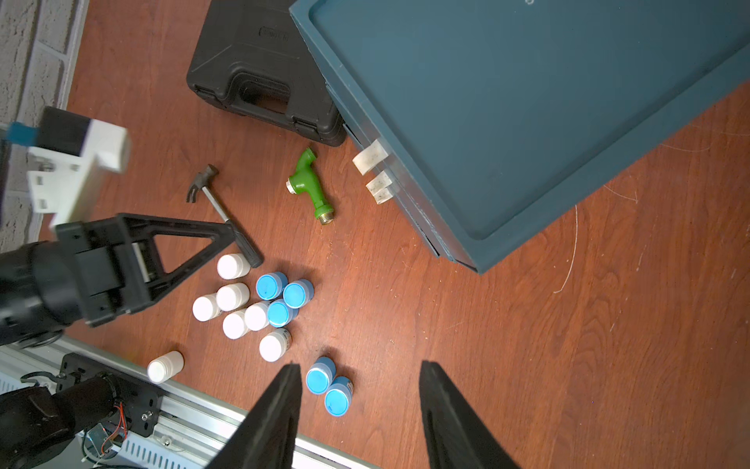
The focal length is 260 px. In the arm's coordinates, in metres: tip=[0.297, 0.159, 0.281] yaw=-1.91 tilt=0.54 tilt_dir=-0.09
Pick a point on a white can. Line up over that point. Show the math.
White can: at (274, 344)
Spot straight below the gripper: (395, 283)
Gap right in the image ~ -0.162 m
Gap up in the image ~ -0.076 m
Image right, in the arm's axes = (cos(yaw), sin(yaw)) = (cos(-1.91), sin(-1.91)) = (-0.333, -0.943)
Image up, in the arm's axes = (-sin(yaw), cos(yaw)) = (0.943, -0.333)
Move = gap right * image right + gap up * image up = -0.162 * (-0.333, -0.943) + (-0.076) * (0.943, -0.333) = (-0.018, 0.178) m
New position = tip + move = (0.297, 0.159) + (-0.018, 0.178) = (0.279, 0.337) m
Length of the move = sqrt((-0.018)**2 + 0.178**2) = 0.179 m
Already lined up (within 0.02 m)? 0.179 >= 0.02, so no
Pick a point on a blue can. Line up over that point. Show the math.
Blue can: at (340, 391)
Spot straight below the gripper: (395, 283)
Gap right in the image ~ -0.071 m
Gap up in the image ~ -0.129 m
Image right, in the arm's axes = (cos(yaw), sin(yaw)) = (cos(-1.91), sin(-1.91)) = (-0.333, -0.943)
Image up, in the arm's axes = (-sin(yaw), cos(yaw)) = (0.943, -0.333)
Move = gap right * image right + gap up * image up = -0.071 * (-0.333, -0.943) + (-0.129) * (0.943, -0.333) = (-0.098, 0.110) m
New position = tip + move = (0.297, 0.159) + (-0.098, 0.110) = (0.199, 0.269) m
Length of the move = sqrt((-0.098)**2 + 0.110**2) = 0.147 m
Already lined up (within 0.02 m)? 0.147 >= 0.02, so no
